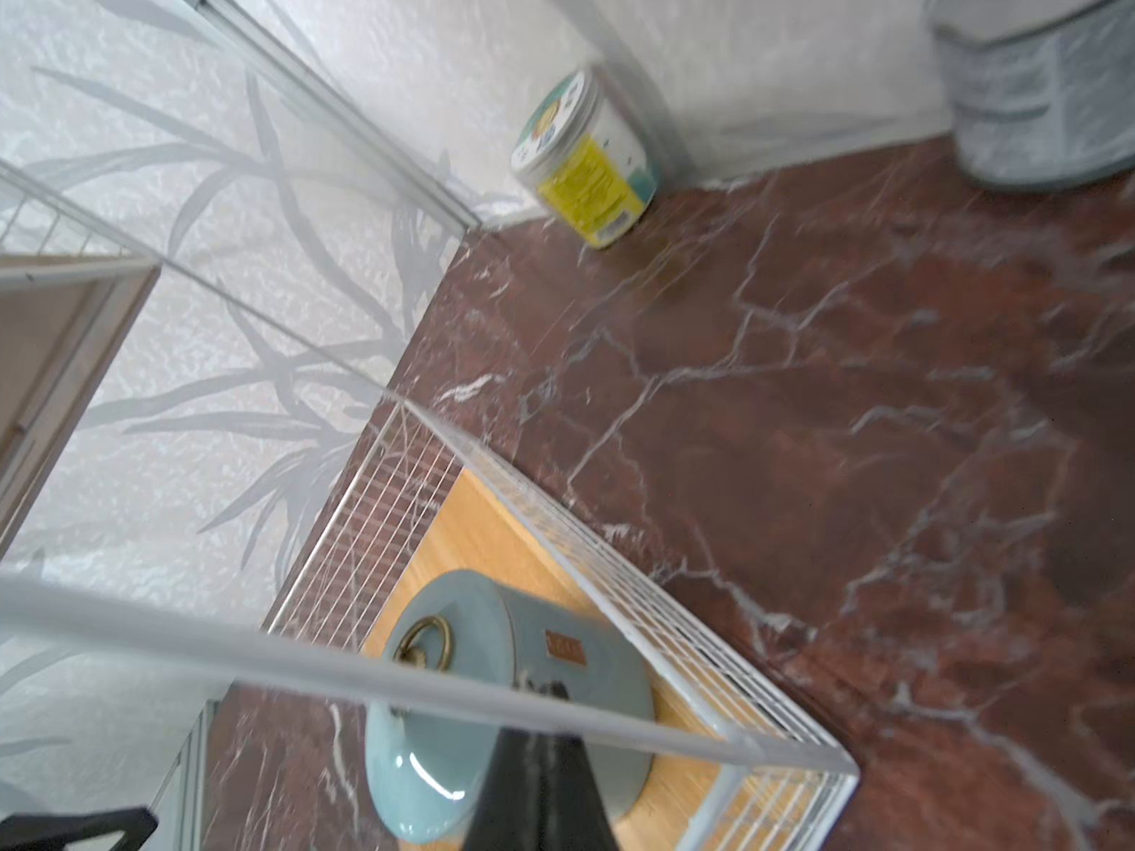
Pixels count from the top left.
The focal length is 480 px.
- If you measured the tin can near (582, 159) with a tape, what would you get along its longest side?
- 4.2 inches
